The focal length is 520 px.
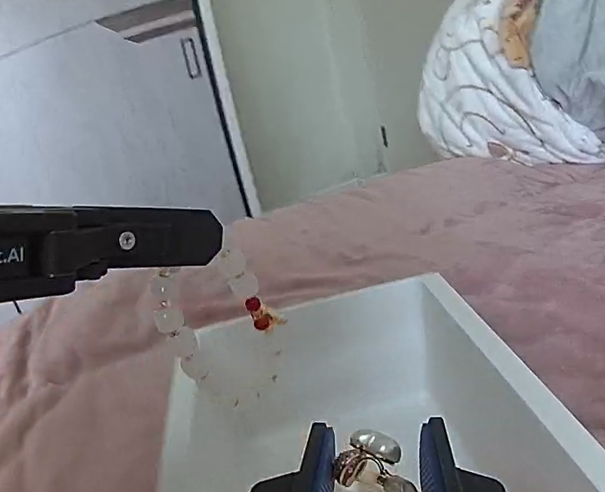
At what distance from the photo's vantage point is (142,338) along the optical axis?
0.511 m

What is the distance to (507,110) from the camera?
2.462ft

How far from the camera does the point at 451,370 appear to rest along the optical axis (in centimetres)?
31.2

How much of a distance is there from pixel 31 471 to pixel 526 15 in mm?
863

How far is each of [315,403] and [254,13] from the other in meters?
2.229

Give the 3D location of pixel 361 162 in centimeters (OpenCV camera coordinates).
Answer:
(30.6, -44.5, 269.3)

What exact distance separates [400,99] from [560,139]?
1.715 meters

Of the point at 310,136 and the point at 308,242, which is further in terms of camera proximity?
the point at 310,136

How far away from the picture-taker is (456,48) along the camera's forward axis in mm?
809

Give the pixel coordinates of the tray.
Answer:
(547, 402)

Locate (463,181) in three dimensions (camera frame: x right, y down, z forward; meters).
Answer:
(0.233, -0.097, 0.723)

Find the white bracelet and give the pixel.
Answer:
(222,335)

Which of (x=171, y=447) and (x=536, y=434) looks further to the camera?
(x=171, y=447)

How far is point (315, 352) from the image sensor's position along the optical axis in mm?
356

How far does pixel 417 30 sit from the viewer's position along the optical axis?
6.692 ft

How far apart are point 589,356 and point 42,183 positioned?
1.655 meters

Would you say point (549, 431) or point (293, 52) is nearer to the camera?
point (549, 431)

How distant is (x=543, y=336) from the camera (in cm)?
39.2

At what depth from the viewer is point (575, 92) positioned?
2.150 feet
